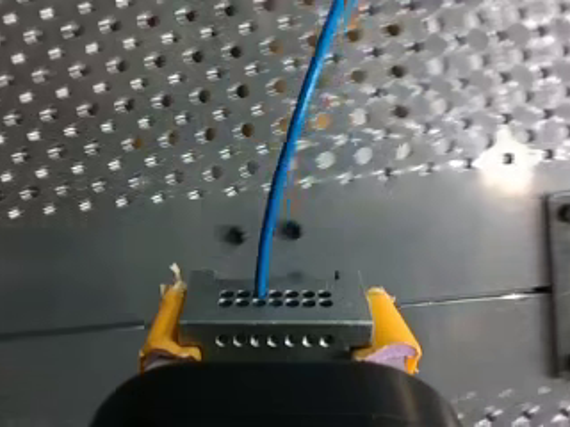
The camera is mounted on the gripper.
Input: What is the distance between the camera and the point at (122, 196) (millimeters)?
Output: ~285 millimeters
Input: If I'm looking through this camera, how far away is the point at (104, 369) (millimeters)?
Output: ~297 millimeters
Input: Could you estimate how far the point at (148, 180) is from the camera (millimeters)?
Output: ~283 millimeters
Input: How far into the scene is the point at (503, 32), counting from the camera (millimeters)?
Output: ~268 millimeters
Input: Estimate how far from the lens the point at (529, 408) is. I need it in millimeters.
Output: ~291 millimeters
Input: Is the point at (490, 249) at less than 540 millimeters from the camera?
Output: yes
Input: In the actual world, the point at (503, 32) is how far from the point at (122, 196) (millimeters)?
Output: ~209 millimeters
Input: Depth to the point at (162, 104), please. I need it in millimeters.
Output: ~279 millimeters
